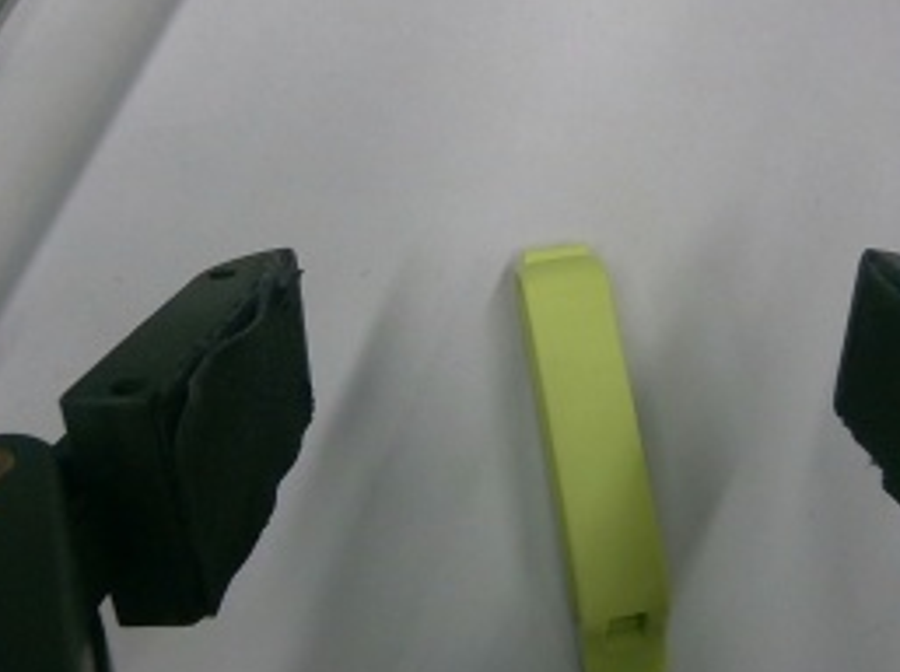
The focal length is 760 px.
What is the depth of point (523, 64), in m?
0.13
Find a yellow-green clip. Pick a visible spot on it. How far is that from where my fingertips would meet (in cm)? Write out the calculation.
Where the fingertips would meet: pixel (559, 296), depth ≈ 10.8 cm
Yellow-green clip: pixel (590, 470), depth ≈ 10.8 cm
Forward = object depth - fingertip depth = 10.8 - 10.8 = 0.0 cm
Right of the fingertips ≈ 0.4 cm
Down from the fingertips ≈ 2.5 cm
Distance = √(forward² + right² + down²) = √(0.0² + 0.4² + 2.5²) = 2.5 cm
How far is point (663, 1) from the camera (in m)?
0.13
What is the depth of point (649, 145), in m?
0.13
